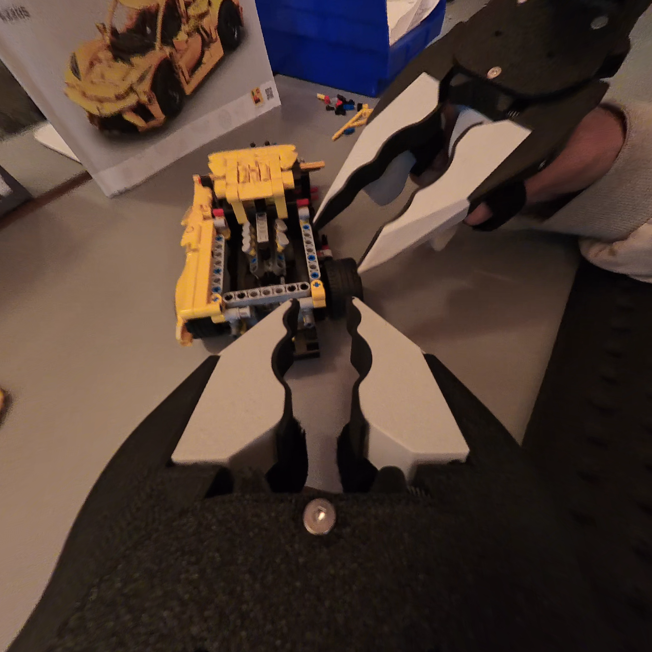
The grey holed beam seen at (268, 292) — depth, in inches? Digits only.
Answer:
7.0
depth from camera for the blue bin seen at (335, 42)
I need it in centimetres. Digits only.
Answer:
37.3
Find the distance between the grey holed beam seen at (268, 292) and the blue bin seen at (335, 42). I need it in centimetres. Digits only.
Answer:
41.7
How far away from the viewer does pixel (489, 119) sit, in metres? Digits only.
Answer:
0.153
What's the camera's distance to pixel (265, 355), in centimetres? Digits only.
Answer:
9.4
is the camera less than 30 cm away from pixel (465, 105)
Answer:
Yes.
